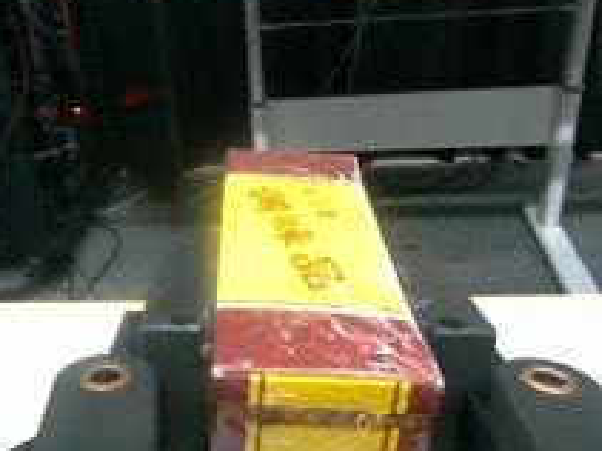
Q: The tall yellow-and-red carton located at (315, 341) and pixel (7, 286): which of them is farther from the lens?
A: pixel (7, 286)
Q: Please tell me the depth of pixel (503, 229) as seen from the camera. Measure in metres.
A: 1.867
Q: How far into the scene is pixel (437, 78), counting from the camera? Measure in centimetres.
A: 186.3
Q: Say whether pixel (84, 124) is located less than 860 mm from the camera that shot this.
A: no
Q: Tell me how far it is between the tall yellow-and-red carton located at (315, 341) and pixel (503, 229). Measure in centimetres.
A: 189.0
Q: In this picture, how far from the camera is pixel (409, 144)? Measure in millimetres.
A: 1752
